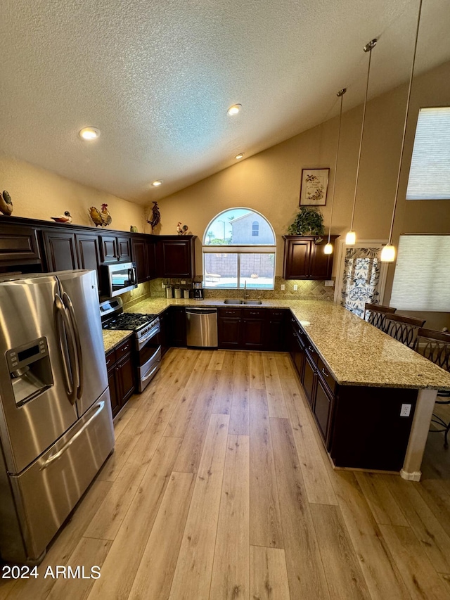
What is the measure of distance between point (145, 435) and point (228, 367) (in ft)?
5.72

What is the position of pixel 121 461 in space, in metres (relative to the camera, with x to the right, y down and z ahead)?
(-0.98, 1.53, 2.23)

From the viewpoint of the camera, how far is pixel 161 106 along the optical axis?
7.44 feet

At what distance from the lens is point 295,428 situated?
8.66ft

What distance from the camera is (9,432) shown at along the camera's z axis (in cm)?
129

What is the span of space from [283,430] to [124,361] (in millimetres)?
2024

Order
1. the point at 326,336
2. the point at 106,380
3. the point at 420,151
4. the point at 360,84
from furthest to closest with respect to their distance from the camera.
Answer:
1. the point at 420,151
2. the point at 360,84
3. the point at 326,336
4. the point at 106,380

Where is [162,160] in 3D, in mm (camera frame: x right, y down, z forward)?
(-879, -1944, 3285)

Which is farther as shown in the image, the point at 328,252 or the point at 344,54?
the point at 328,252

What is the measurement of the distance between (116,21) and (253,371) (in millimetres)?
3928

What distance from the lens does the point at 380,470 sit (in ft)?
6.98

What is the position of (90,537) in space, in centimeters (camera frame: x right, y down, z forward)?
(-93, 165, 163)

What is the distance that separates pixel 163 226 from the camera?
16.3 feet

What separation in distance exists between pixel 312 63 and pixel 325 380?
3260 millimetres

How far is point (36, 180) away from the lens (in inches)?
94.4

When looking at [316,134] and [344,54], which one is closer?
[344,54]

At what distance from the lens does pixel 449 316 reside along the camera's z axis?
453 centimetres

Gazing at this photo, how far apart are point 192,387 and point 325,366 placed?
190 centimetres

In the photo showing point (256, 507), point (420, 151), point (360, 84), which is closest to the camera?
point (256, 507)

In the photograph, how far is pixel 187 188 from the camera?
15.6 feet

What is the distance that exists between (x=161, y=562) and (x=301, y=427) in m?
1.74

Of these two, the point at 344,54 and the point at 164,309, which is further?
the point at 164,309

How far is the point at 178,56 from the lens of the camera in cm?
180
